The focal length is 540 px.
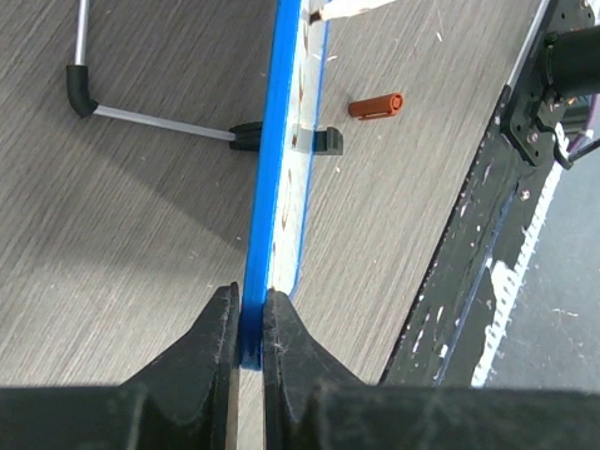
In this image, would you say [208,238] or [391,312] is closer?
[208,238]

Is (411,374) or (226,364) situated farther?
(411,374)

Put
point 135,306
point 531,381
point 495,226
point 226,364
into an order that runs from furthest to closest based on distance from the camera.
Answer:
1. point 531,381
2. point 495,226
3. point 135,306
4. point 226,364

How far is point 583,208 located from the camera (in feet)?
2.055

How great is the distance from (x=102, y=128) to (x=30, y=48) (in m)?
0.050

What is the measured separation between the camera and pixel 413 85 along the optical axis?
43.8cm

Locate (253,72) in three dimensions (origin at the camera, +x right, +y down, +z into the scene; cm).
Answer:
(-3.0, -9.5, 33.8)

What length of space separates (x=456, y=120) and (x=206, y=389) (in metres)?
0.439

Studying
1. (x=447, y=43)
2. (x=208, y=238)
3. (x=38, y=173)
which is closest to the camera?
(x=38, y=173)

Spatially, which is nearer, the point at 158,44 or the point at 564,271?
the point at 158,44

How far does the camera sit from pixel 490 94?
1.658 ft

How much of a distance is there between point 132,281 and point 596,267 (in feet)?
1.859

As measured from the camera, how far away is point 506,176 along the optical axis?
525mm

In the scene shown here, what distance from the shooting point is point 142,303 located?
29.6 cm

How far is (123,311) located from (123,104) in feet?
0.368

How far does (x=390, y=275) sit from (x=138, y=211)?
0.215m

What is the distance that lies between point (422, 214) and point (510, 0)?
0.231 m

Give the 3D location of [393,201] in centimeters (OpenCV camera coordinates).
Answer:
(7.2, -1.8, 42.7)

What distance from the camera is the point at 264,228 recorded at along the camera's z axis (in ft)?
0.428

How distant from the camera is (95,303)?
0.915 ft

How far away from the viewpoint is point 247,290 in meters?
0.130

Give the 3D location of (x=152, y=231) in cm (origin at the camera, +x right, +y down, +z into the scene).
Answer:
(-8.3, 0.4, 29.8)

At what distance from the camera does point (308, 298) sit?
375mm
